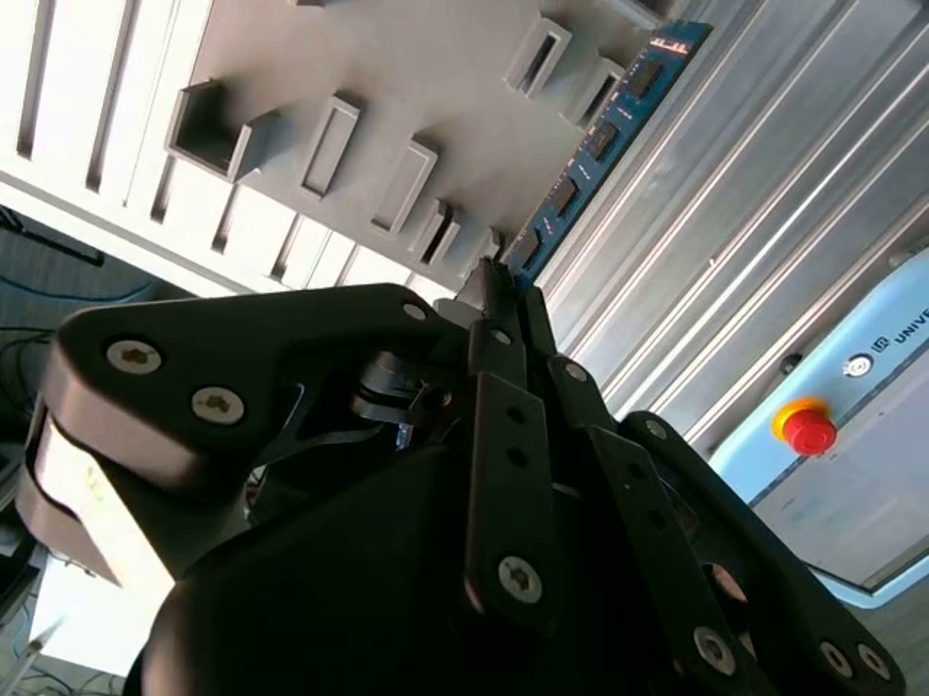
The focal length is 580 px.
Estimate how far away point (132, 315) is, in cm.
8.2
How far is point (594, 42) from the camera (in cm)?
29.3
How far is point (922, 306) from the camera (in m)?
0.333
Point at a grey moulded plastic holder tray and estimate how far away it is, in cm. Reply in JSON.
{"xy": [227, 151], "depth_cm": 31.4}
